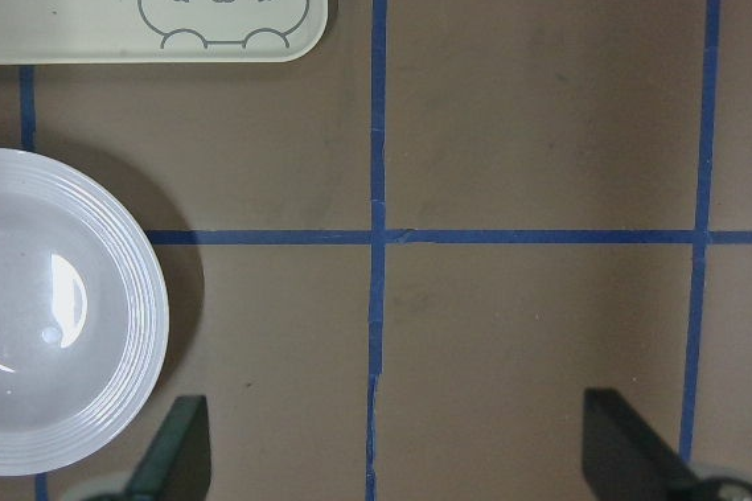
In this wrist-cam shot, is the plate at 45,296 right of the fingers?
no
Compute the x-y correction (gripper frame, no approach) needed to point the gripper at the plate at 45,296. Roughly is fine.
left: 22 cm, down: 5 cm
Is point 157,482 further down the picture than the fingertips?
yes
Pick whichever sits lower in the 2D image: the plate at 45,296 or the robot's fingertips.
the robot's fingertips
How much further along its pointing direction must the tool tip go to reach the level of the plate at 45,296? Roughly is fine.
27 cm
